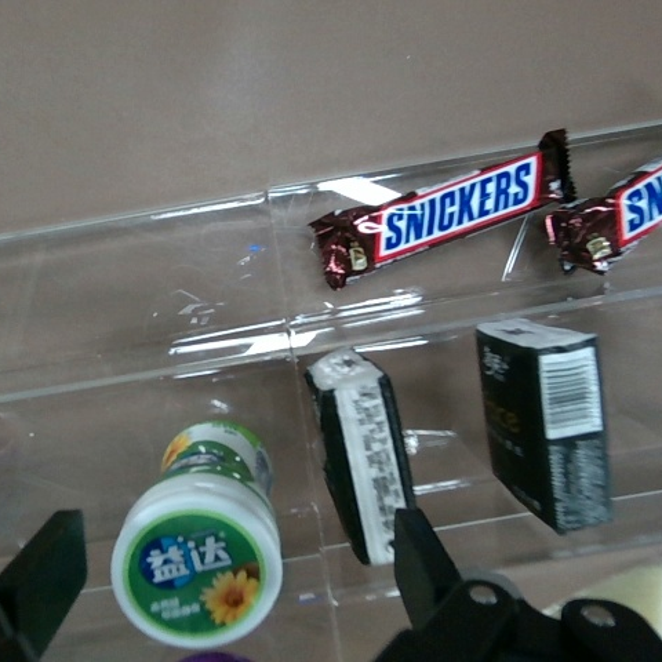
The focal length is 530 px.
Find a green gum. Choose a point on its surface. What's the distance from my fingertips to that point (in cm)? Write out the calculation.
Where the fingertips would meet: pixel (244, 514), depth ≈ 15.5 cm
Green gum: pixel (197, 567), depth ≈ 16.9 cm
Ahead = object depth − fingertip depth = 16.9 − 15.5 = 1.4 cm
Right of the fingertips ≈ -1.6 cm
Down from the fingertips ≈ 2.2 cm
Straight-line distance = √(ahead² + right² + down²) = √(1.4² + (-1.6)² + 2.2²) = 3.1 cm
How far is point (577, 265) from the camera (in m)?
0.29
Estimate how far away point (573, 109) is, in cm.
31.4
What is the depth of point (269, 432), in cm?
33.3
